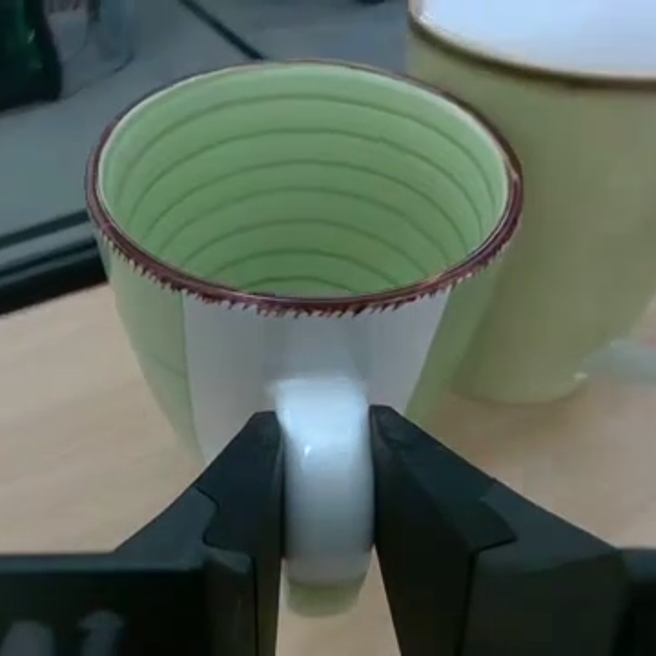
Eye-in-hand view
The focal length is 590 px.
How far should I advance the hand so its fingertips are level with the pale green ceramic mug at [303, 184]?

6.9 centimeters

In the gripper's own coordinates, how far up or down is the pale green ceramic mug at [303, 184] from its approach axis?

up: 3.9 centimeters

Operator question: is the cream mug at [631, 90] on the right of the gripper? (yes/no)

yes

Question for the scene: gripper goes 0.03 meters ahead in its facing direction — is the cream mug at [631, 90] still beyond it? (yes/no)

yes

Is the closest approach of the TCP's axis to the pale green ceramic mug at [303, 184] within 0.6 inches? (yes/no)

no

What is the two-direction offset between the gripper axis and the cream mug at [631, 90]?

right: 6.9 centimeters / up: 6.2 centimeters

